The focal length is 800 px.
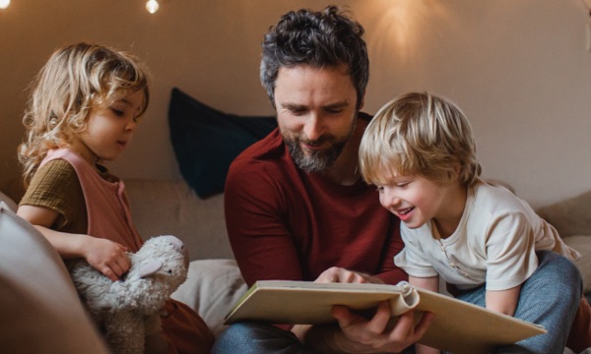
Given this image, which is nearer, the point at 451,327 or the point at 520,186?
the point at 451,327

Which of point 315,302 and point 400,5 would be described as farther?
point 400,5

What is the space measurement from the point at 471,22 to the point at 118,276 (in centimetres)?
220

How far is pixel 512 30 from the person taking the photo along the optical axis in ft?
10.4

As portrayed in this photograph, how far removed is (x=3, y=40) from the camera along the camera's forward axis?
226 cm

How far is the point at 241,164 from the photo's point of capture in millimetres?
1899

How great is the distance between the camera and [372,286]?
130 centimetres

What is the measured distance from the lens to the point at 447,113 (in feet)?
5.30

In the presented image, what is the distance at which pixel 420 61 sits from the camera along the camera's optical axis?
10.6 feet

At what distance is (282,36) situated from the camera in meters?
1.80

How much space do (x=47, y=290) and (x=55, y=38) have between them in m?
1.53

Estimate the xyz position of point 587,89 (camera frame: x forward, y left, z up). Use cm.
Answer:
(316, -115, 34)

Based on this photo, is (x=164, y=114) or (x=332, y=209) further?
(x=164, y=114)

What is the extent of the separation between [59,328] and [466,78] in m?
2.54

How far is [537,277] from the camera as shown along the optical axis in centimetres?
159

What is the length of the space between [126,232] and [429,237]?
64cm

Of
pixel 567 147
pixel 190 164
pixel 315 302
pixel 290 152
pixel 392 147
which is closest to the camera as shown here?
pixel 315 302

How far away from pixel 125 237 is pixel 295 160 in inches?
17.3

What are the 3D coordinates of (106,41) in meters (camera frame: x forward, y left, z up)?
(2.57, 0.60, 0.43)

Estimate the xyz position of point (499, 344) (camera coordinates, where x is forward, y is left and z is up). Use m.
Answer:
(1.50, -0.38, -0.31)

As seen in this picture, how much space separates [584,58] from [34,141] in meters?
2.29

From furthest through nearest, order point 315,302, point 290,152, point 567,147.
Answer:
point 567,147, point 290,152, point 315,302

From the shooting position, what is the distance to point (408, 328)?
1416 millimetres
